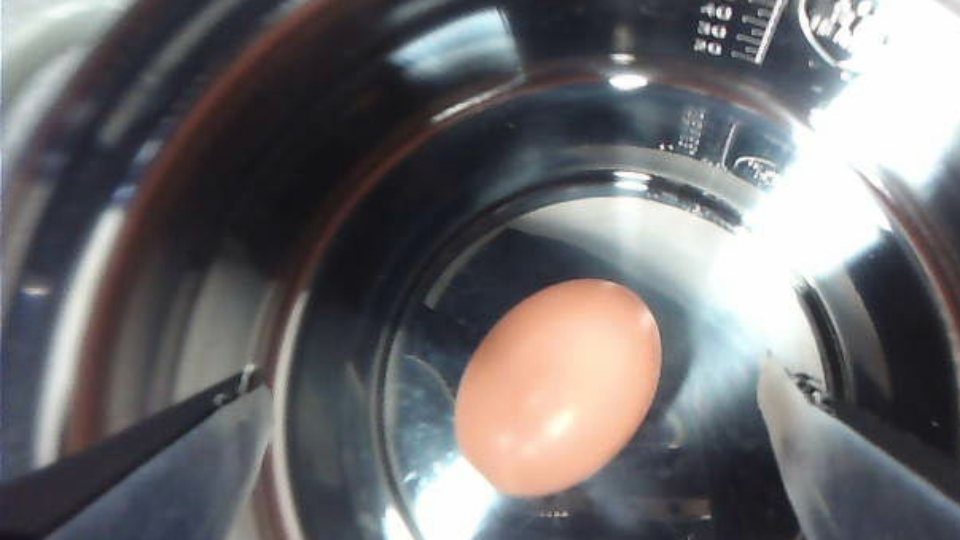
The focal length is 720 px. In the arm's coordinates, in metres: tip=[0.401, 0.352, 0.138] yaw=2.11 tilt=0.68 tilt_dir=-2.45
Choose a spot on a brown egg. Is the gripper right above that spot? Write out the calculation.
Brown egg: pixel (561, 381)
Going straight down, the gripper lands at: (535, 400)
Error right in the image ≈ 0.006 m
Error up in the image ≈ 0.004 m
Image right, in the arm's axes = (cos(yaw), sin(yaw)) = (cos(2.11), sin(2.11)) = (-0.513, 0.858)
Image up, in the arm's axes = (-sin(yaw), cos(yaw)) = (-0.858, -0.513)
Move = error right × image right + error up × image up = 0.006 × (-0.513, 0.858) + 0.004 × (-0.858, -0.513) = (-0.007, 0.003) m
New position = tip + move = (0.401, 0.352) + (-0.007, 0.003) = (0.394, 0.355) m
Length of the move = √((-0.007)² + 0.003²) = 0.008 m
Lined up (within 0.02 m)? 0.008 < 0.02, so yes
